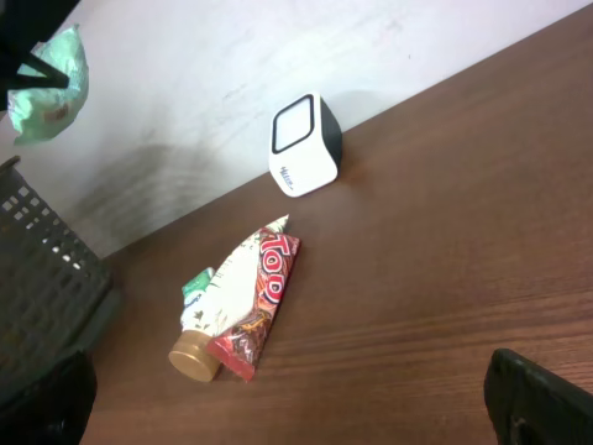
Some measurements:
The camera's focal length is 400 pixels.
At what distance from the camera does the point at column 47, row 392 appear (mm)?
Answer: 76 millimetres
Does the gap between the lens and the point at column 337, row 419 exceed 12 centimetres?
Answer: yes
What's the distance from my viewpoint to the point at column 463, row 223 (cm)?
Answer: 34.0 centimetres
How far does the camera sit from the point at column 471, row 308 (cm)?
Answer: 27.8 centimetres
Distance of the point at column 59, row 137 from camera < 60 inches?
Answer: yes
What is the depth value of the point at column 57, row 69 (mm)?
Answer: 360 millimetres
